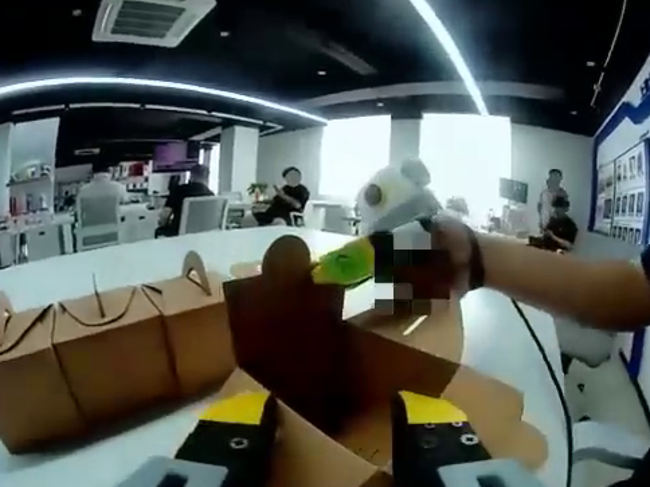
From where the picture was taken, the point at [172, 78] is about 115 in away.
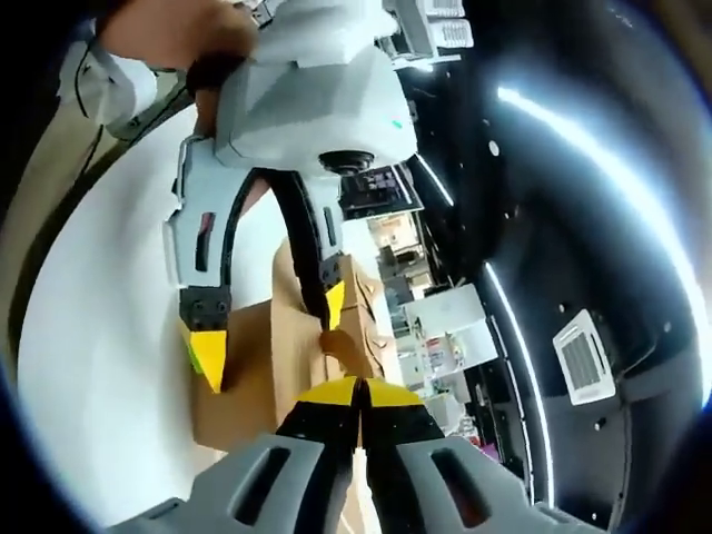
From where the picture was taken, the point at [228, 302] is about 4 in away.
